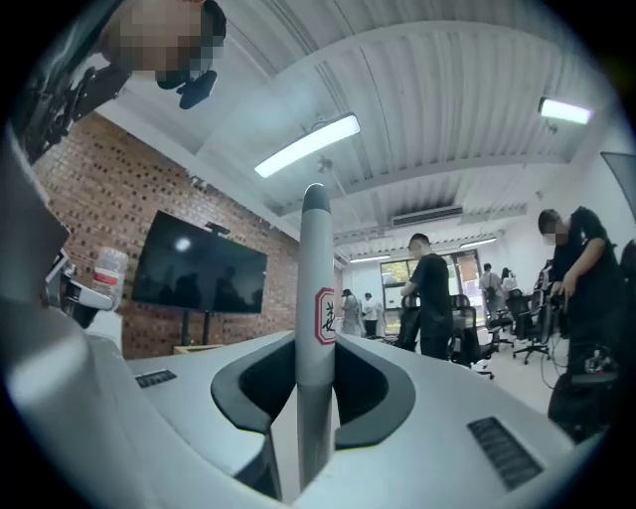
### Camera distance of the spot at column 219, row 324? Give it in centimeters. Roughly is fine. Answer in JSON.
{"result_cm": 159}

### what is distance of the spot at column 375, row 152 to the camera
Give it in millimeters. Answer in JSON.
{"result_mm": 1789}

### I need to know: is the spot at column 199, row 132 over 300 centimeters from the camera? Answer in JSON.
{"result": false}

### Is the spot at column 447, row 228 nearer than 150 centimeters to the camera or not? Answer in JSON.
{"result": false}

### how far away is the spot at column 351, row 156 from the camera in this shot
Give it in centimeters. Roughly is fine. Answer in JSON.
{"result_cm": 189}

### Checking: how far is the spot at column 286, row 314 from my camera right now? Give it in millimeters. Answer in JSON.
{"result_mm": 2759}

